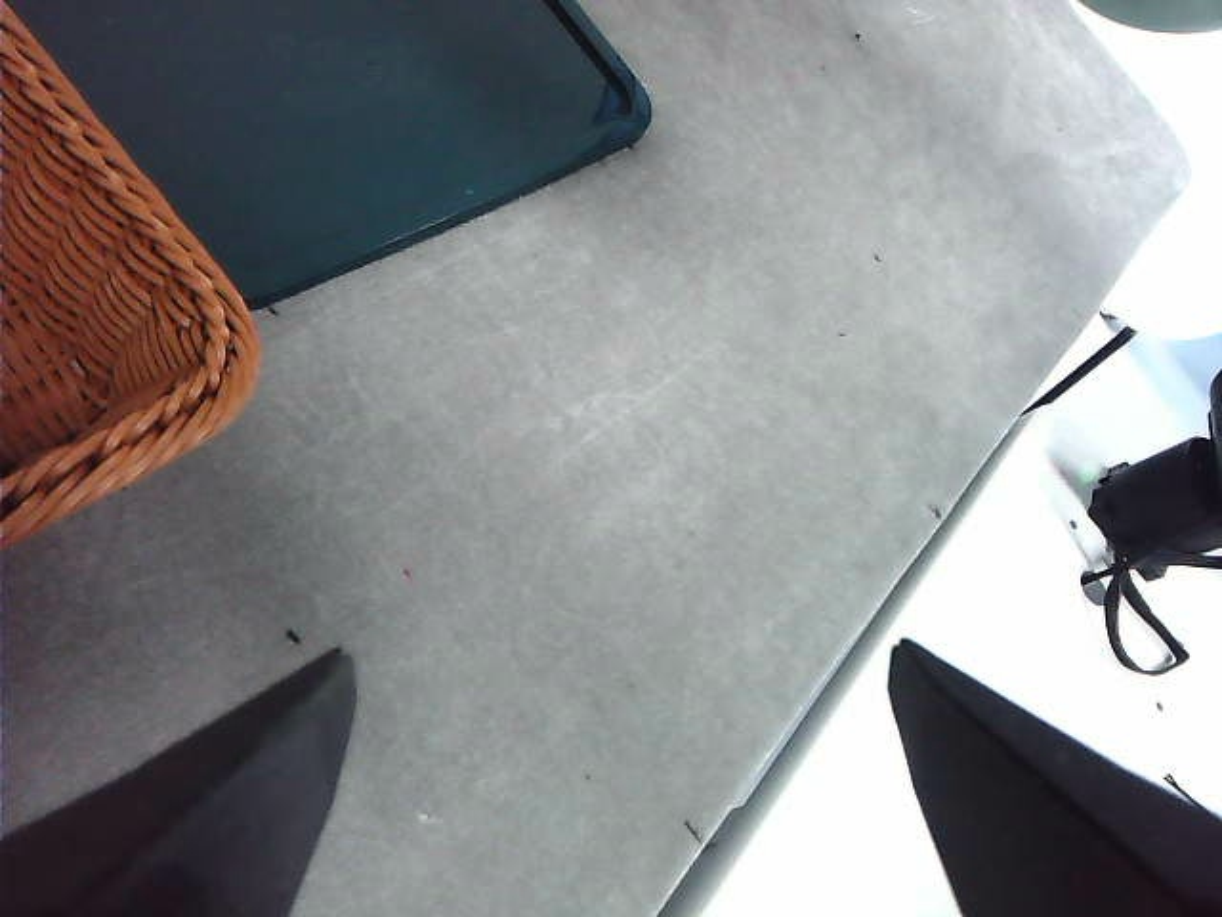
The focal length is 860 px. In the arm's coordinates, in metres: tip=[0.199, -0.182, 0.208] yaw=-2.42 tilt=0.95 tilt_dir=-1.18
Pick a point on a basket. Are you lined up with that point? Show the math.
Basket: at (128, 339)
Spot straight below the gripper: (383, 833)
Gap right in the picture ≈ -0.102 m
Gap up in the picture ≈ 0.129 m
Picture right, in the arm's axes = (cos(yaw), sin(yaw)) = (cos(-2.42), sin(-2.42)) = (-0.751, -0.661)
Picture up, in the arm's axes = (-sin(yaw), cos(yaw)) = (0.661, -0.751)
Move = gap right × picture right + gap up × picture up = -0.102 × (-0.751, -0.661) + 0.129 × (0.661, -0.751) = (0.162, -0.029) m
New position = tip + move = (0.199, -0.182) + (0.162, -0.029) = (0.361, -0.211) m
Distance to move = √(0.162² + (-0.029)²) = 0.165 m
Lined up (within 0.02 m)? 0.165 ≥ 0.02, so no
